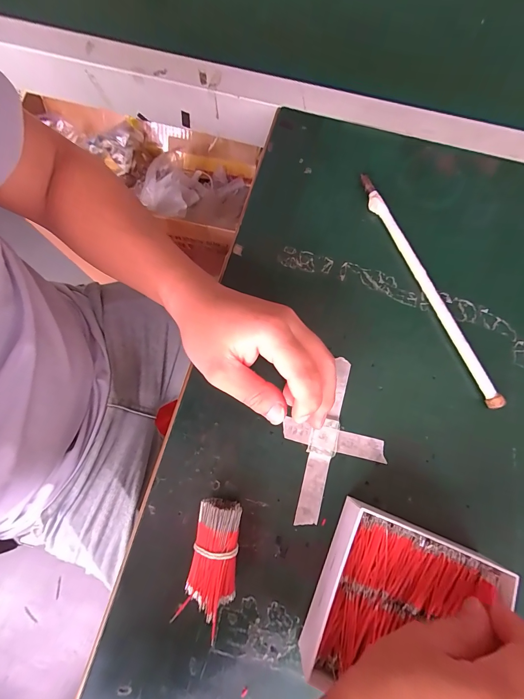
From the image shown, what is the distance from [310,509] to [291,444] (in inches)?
2.07

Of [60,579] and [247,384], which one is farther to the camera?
[60,579]

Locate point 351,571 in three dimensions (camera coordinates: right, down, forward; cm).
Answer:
(6.4, 15.9, 23.2)

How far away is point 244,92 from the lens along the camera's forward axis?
35.4 cm

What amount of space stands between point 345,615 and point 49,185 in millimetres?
425

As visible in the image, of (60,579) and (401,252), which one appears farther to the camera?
(60,579)

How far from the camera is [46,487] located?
0.356 m

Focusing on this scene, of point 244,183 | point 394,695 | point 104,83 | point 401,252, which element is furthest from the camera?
point 244,183

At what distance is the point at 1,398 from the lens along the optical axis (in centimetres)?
25.6

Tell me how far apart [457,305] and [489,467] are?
0.143 meters

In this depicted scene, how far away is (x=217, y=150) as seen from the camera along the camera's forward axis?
63.6 cm

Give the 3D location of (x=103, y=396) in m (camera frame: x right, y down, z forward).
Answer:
(-0.189, 0.056, 0.386)

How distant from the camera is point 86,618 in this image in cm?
89.2

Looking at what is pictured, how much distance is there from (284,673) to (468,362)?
0.929 feet

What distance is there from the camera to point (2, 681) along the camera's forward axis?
0.851 m

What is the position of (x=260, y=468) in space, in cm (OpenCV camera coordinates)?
(-0.1, 9.9, 26.9)

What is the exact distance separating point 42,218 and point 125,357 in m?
0.180

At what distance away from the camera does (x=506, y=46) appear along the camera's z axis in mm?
753

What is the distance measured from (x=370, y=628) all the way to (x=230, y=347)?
0.714 ft

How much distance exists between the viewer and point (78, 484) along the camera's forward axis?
38.8 cm

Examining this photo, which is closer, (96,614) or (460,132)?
(460,132)

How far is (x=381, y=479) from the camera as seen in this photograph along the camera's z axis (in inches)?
10.54

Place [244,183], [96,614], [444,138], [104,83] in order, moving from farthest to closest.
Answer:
1. [96,614]
2. [244,183]
3. [104,83]
4. [444,138]
